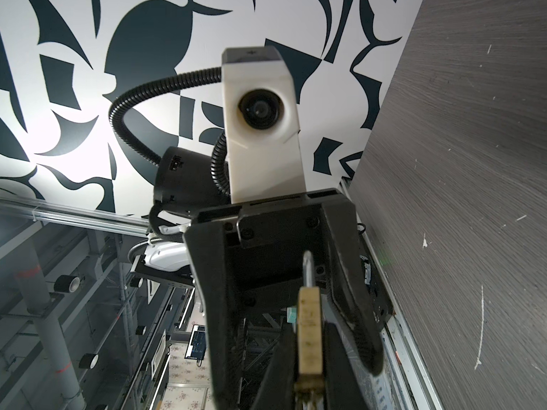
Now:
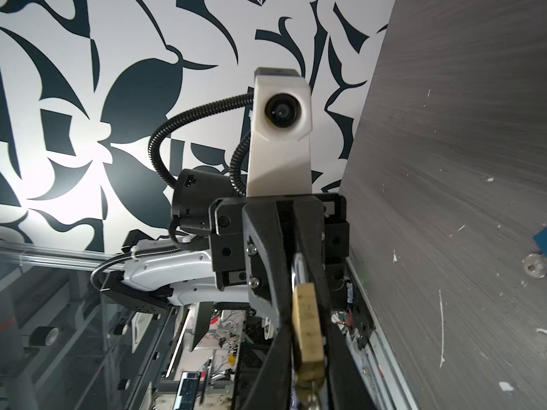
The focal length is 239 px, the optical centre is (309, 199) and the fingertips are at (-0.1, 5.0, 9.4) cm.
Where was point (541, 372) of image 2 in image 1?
out of view
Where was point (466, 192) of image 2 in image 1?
[533, 175]
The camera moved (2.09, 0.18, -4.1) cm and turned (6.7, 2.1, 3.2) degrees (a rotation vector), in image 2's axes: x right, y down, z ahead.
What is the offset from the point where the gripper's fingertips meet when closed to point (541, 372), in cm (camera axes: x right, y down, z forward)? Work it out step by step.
Same point in image 1: out of view, so can't triangulate
Estimated depth ≈ 18.5 cm
Right of the camera ≈ 18.1 cm
Down from the camera ≈ 12.5 cm
From the fingertips = (right, down, depth) - fingertips = (18.1, 12.5, 18.5) - (-0.1, 5.0, 9.4) = (18.2, 7.5, 9.1) cm
Is that point where the fingertips would close? no
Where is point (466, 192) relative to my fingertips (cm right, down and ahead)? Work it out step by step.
Same point in image 1: (533, 175)
Lens distortion: small
With the camera's turn undone = (533, 175) rotated by (-6.7, -2.1, -3.2) degrees = (515, 192)
Shift in x = 515 - 466 = 49 px
Pixels from centre = 515 - 309 = 206 px
Depth = (focal length × move right - pixels from centre × move ahead) / shift = (239 × 2.09 - 206 × (-4.1)) / 49 = (499.51 - (-844.6)) / 49 = 1344.11 / 49 = 27.4 cm
Right of the camera = (x - centre x) × depth / focal length = (466 - 309) × 27.4 / 239 = 18.0 cm
Down from the camera = (y - centre y) × depth / focal length = (192 - 199) × 27.4 / 239 = -0.8 cm
From the fingertips = (right, down, depth) - fingertips = (18.0, -0.8, 27.4) - (-0.1, 5.0, 9.4) = (18.1, -5.8, 18.0) cm
Is that point where the fingertips would close? no
